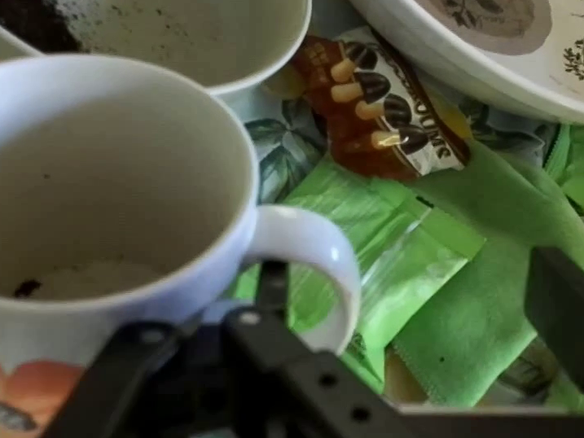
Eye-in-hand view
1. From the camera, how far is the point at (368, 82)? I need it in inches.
12.1
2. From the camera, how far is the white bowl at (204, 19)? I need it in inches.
11.5
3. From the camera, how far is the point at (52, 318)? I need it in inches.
4.3
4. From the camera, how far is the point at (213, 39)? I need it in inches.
11.4
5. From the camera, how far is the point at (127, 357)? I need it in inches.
4.2
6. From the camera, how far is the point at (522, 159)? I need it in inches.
13.6
